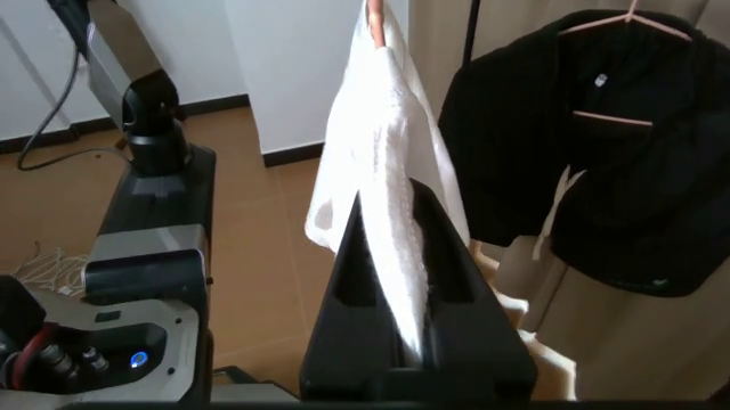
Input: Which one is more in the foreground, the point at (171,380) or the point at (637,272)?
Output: The point at (171,380).
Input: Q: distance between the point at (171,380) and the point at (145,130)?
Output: 0.36 meters.
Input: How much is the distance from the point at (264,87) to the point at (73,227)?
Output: 1.13 meters.
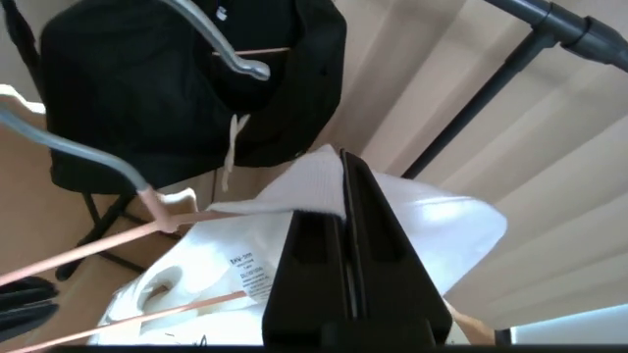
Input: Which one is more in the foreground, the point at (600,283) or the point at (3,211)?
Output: The point at (600,283).
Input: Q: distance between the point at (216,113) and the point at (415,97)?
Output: 0.44 meters.
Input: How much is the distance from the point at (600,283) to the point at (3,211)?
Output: 1.91 meters.
